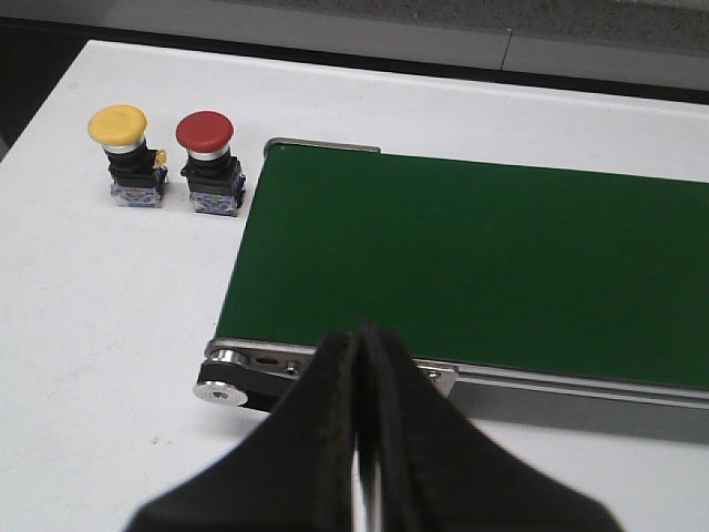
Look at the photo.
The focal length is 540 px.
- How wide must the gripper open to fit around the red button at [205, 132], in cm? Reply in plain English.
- The width across the red button at [205, 132] works out to 3.7cm.
